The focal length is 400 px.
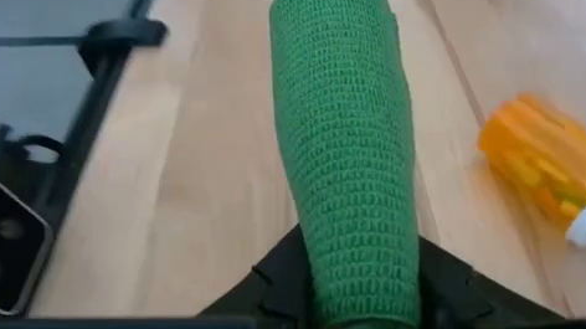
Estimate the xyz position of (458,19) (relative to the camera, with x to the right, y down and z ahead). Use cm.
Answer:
(12.9, -11.3, 30.7)

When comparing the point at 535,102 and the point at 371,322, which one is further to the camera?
the point at 535,102

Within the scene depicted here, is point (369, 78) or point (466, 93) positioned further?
point (466, 93)

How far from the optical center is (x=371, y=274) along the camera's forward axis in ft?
0.24

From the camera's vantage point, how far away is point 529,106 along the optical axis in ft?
0.64

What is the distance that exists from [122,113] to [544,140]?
0.24 meters

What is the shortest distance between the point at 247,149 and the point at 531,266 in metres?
0.16

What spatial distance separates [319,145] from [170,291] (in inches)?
5.14

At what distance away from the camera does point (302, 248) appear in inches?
3.31

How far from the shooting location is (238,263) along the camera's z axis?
0.624 ft

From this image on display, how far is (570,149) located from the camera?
0.18 metres

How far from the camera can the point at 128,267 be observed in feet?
0.62

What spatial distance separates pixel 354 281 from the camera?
0.07 metres

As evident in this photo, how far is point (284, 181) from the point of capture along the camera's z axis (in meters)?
0.22

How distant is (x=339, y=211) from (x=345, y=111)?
0.02 m

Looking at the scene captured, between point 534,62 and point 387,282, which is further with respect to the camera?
point 534,62

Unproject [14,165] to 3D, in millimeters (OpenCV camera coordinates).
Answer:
(-125, 1, 185)
